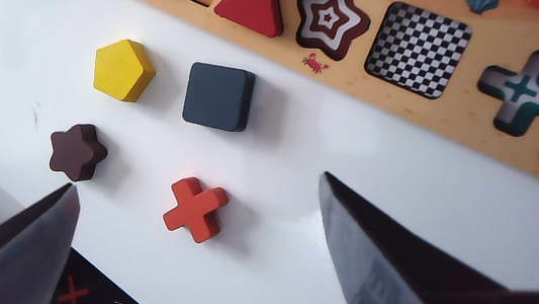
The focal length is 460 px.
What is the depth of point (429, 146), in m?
0.208
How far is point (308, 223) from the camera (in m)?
0.238
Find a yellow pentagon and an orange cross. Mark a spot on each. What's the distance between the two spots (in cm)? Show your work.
Yellow pentagon: at (124, 68), depth ≈ 26.2 cm
Orange cross: at (195, 209), depth ≈ 24.5 cm
Difference in the image plane ≈ 8.7 cm
Depth difference = 26.2 − 24.5 = 1.7 cm
Total distance = √(difference in the image plane² + depth difference²) = √(8.7² + 1.7²) = 8.9 cm
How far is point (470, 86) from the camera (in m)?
0.193
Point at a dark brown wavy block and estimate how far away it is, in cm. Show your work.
Position in the image: (78, 152)
Edge pixels: (78, 124), (78, 180)
Apparent span = 180 − 124 = 56 px
Actual span ≈ 3.4 cm
Depth = focal length × actual span ÷ apparent span = 460 × 3.4 ÷ 56 = 27.9 cm
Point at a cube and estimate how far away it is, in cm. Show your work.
Position in the image: (218, 96)
Edge pixels: (186, 90), (250, 103)
Apparent span = √((250 − 186)² + (103 − 90)²) = 65 px
Actual span ≈ 3.5 cm
Depth = focal length × actual span ÷ apparent span = 460 × 3.5 ÷ 65 = 24.8 cm
